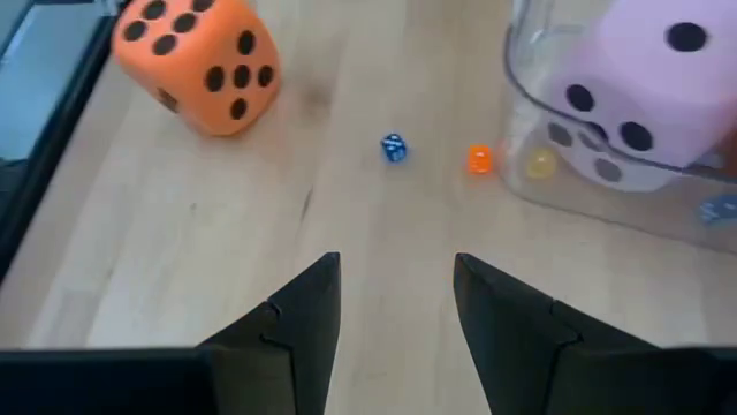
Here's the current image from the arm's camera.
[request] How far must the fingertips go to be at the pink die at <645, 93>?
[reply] 14.5 cm
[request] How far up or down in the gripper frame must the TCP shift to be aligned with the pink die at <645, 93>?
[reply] 4.4 cm up
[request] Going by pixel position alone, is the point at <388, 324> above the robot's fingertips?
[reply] no
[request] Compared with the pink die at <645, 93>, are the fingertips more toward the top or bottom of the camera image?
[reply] bottom
